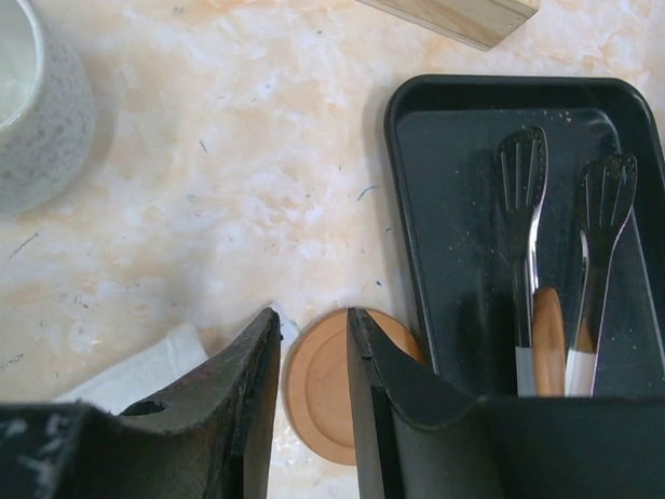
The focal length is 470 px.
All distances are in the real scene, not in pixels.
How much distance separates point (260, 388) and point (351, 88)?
0.818ft

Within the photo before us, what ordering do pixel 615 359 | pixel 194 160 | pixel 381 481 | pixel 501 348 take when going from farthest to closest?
pixel 615 359 > pixel 501 348 > pixel 194 160 > pixel 381 481

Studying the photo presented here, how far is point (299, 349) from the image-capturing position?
264mm

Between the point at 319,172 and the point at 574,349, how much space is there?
214 mm

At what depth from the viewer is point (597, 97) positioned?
0.368 metres

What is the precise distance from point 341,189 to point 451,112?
105mm

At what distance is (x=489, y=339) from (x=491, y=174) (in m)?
0.117

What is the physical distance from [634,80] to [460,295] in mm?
267

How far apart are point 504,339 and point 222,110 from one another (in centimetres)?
23.7

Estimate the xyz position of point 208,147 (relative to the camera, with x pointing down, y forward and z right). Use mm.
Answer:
(-59, 268, -71)

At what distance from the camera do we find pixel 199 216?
260mm

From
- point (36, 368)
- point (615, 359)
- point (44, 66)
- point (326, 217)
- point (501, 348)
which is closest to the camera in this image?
point (44, 66)

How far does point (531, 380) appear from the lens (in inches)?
11.47

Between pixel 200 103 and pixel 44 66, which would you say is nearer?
pixel 44 66

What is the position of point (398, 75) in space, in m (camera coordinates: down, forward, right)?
(-0.119, 0.319, 0.045)

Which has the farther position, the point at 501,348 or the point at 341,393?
the point at 501,348

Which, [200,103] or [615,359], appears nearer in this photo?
[200,103]

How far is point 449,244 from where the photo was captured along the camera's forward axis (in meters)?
0.315

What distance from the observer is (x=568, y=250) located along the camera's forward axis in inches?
13.81

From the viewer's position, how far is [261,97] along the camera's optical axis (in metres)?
0.283

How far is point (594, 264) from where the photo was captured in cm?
33.3

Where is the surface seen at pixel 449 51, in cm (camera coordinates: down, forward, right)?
(-14.3, 33.7, 8.5)

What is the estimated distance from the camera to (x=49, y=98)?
0.168 m
